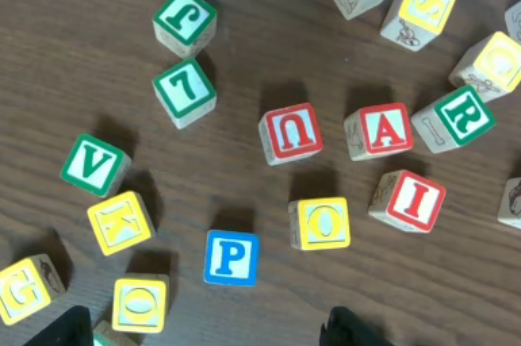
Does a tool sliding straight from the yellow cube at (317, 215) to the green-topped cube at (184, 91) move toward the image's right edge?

no

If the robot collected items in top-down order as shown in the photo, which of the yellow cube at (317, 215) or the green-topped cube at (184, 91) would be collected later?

the yellow cube

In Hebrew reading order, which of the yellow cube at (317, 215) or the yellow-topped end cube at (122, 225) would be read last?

the yellow-topped end cube

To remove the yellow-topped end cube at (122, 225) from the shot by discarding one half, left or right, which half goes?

left

